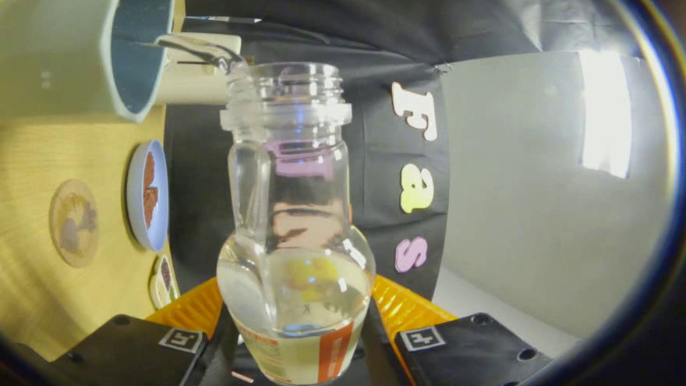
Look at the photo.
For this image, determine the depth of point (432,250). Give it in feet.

5 ft

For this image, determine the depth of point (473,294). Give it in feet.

5 ft

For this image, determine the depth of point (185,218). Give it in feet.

2 ft

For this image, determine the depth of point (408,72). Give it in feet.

4 ft

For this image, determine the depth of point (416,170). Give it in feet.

4 ft

